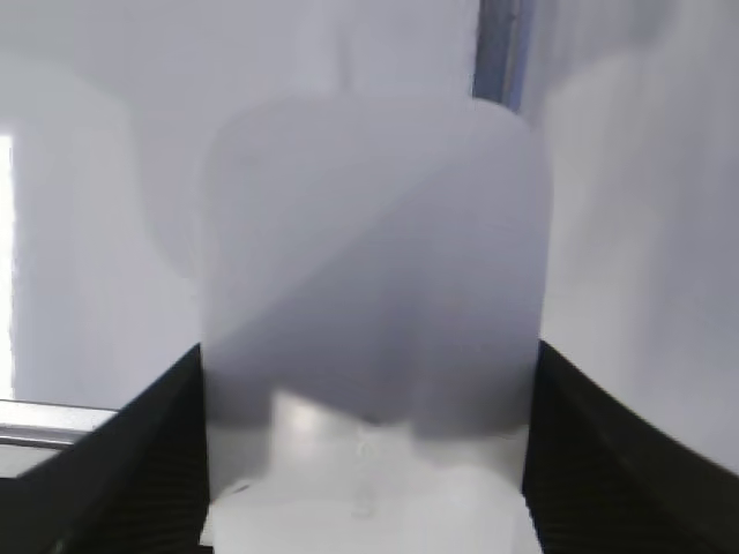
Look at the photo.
depth reading for point (x=149, y=328): 0.229 metres
depth reading for the eraser at (x=375, y=266): 0.101 metres
depth reading for point (x=341, y=173): 0.098 metres
depth reading for point (x=148, y=513): 0.080 metres
depth reading for point (x=240, y=292): 0.101 metres
